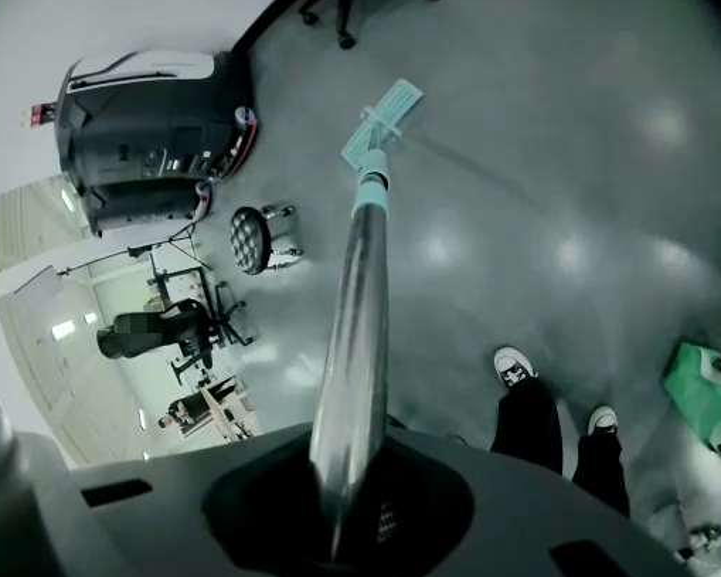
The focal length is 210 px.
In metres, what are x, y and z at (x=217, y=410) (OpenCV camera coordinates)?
(-2.133, 1.781, 2.486)

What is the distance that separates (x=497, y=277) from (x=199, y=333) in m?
1.88

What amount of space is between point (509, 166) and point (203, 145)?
4.565 ft

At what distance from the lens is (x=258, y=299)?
1.49 m

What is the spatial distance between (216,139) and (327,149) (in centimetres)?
68.1

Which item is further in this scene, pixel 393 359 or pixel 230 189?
pixel 230 189

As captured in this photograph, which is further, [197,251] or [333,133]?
[197,251]

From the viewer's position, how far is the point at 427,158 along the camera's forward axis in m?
0.65

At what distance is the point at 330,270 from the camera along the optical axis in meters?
1.00

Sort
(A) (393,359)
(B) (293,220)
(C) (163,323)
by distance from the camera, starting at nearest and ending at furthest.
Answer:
(A) (393,359) < (B) (293,220) < (C) (163,323)

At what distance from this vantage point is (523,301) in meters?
0.58

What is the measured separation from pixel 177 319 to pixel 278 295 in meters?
0.89

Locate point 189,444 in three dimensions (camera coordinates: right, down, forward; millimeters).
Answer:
(-5424, 4823, 4508)

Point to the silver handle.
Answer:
[357, 333]

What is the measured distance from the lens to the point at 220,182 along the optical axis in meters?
1.42

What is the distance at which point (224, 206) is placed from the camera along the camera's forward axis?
4.799ft

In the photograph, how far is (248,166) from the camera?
1.17 m

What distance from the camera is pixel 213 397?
2571mm
